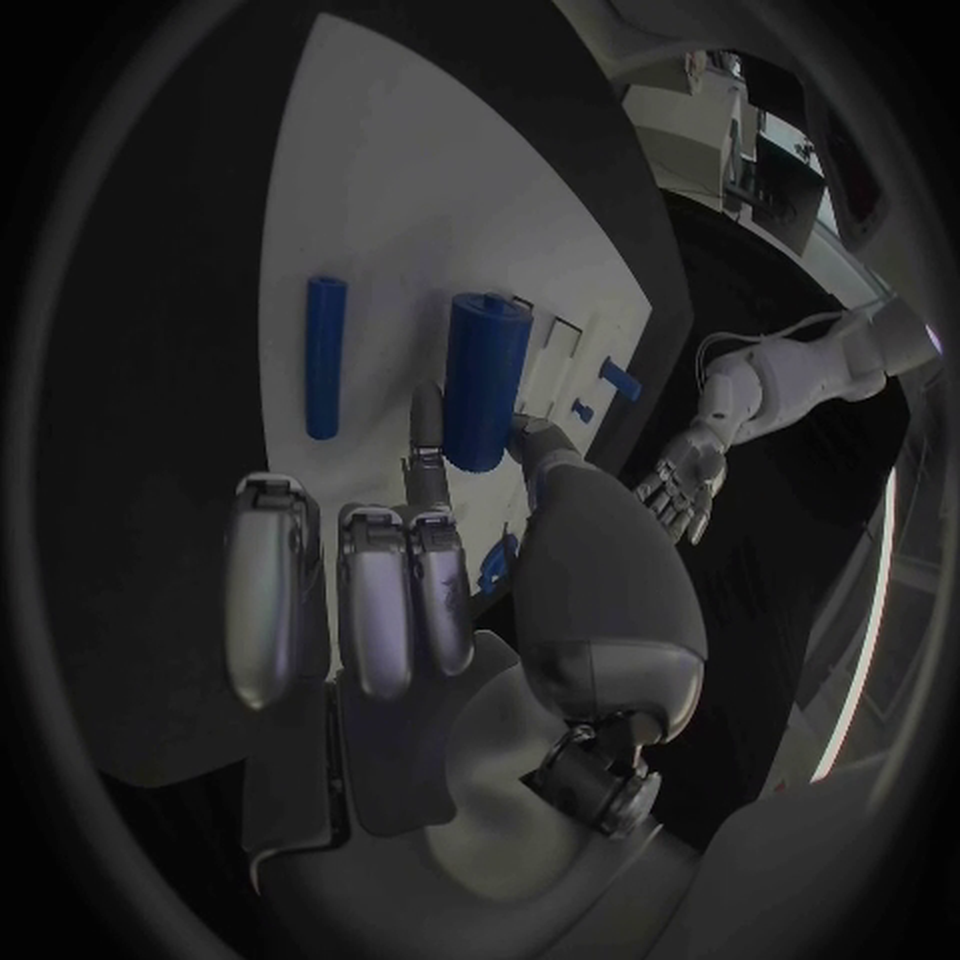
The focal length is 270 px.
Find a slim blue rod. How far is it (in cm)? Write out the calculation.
Pixel: (325, 357)
Edge pixels: (319, 439), (327, 277)
Size in pixels = √((327 − 319)² + (439 − 277)²) = 162 px
Physical size ≈ 5.2 cm
Distance = focal length × physical size / size in pixels = 270 × 5.2 / 162 = 8.7 cm
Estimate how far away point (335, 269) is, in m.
0.083
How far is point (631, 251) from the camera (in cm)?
19.6
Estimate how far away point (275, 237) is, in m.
0.063
